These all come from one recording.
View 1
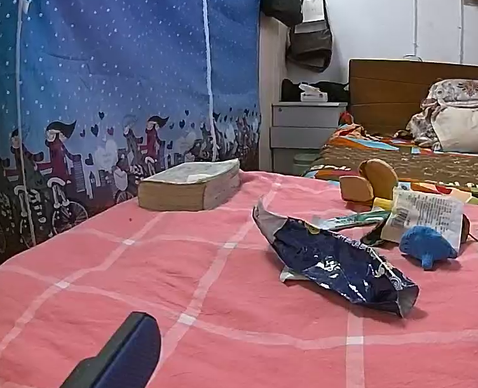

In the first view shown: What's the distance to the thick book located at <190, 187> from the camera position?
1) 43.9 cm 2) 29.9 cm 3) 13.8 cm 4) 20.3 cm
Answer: 1
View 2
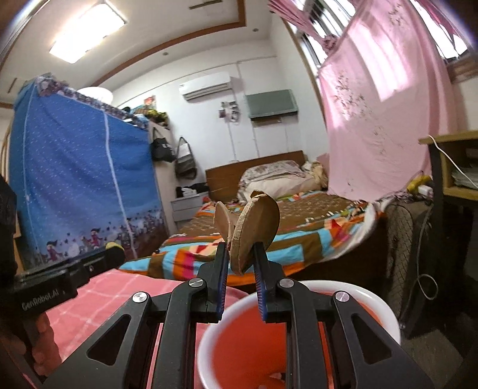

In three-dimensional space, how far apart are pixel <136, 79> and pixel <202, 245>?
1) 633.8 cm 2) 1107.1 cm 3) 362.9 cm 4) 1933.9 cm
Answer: 3
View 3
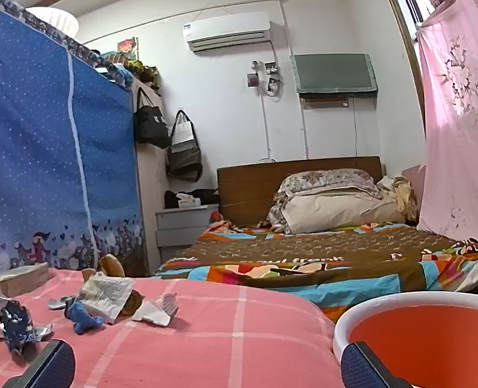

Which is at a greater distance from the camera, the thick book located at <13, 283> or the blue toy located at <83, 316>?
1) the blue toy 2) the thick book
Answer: 2
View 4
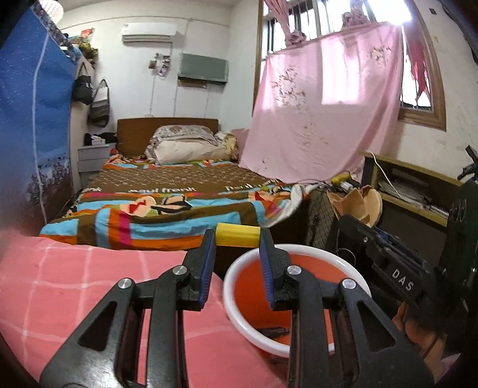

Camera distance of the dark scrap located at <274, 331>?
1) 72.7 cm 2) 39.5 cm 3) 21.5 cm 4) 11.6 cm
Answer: 2
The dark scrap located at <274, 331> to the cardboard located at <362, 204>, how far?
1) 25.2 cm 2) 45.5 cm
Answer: 2
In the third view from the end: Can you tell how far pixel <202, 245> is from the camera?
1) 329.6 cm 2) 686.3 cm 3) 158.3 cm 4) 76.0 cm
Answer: 4
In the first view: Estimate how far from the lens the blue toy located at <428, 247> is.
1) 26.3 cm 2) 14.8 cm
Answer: 1
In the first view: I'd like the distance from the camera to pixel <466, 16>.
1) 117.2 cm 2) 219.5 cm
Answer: 2
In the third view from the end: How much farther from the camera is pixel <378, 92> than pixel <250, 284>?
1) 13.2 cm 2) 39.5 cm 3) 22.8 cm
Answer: 1
